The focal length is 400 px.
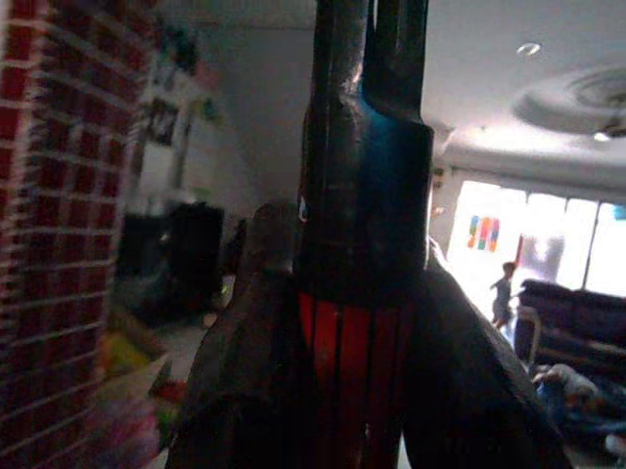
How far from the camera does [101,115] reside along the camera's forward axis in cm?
55.6

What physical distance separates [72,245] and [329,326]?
57.6 centimetres

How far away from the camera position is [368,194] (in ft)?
0.199

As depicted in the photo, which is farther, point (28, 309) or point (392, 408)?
point (28, 309)

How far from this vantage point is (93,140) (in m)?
0.548

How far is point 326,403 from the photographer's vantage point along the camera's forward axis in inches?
2.60

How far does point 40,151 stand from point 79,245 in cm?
13.5

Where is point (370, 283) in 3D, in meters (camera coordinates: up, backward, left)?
(-0.008, -0.063, -0.008)

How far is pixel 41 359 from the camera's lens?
50.8 centimetres

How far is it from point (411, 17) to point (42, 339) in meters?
0.602

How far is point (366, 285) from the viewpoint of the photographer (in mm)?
63

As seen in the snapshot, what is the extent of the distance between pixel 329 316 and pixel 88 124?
591 mm

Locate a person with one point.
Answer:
[501,294]

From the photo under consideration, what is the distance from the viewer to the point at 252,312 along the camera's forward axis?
0.204ft

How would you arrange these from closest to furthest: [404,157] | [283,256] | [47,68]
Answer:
[404,157]
[283,256]
[47,68]

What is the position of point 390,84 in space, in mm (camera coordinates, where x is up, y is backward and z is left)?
(23, -62, -11)

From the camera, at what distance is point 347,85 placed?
0.199 feet
